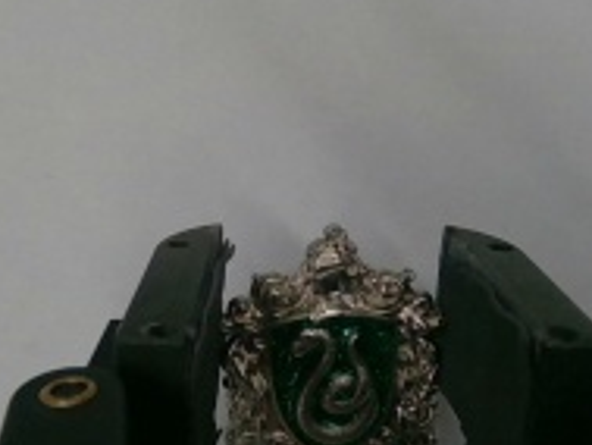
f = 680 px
Depth of the spot at column 352, row 408 from the viewer? I need it in m.
0.088 m
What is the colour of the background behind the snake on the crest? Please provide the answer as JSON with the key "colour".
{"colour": "green"}
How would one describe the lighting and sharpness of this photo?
Dim and somewhat blurry
What's nearer the camera in this picture, the small silver crest pin at column 327, row 361 or the spot at column 1, row 45?
The small silver crest pin at column 327, row 361
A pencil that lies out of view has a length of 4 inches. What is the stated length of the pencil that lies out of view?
The stated length of the pencil is 4 inches.
How far into the scene is the spot at column 465, row 371, counting from the camera? I need it in m.
0.085 m
Find the real distance, not the image one, between the small silver crest pin at column 327, row 361 and the spot at column 452, row 86. I need it in m.
0.072 m
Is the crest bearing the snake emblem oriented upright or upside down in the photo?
Upright
